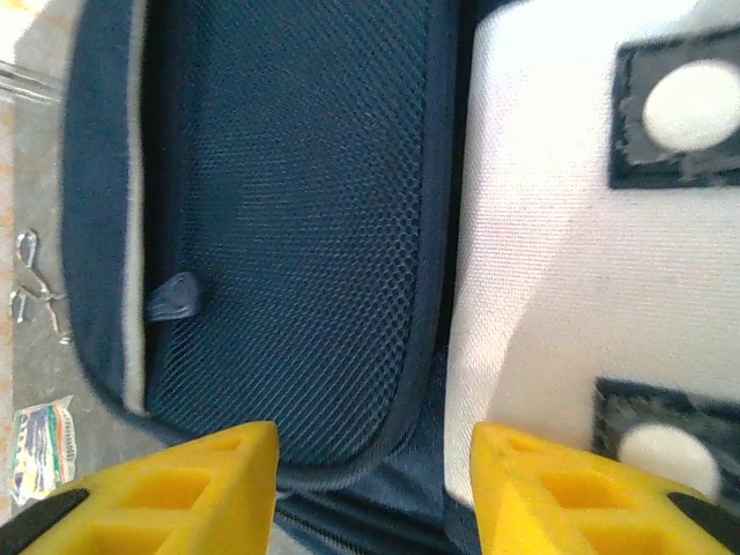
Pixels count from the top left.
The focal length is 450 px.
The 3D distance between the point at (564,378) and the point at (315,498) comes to 81 mm.
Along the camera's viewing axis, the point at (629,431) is 78 mm out.
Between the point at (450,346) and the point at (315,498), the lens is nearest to the point at (450,346).
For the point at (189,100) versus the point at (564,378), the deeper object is the point at (189,100).
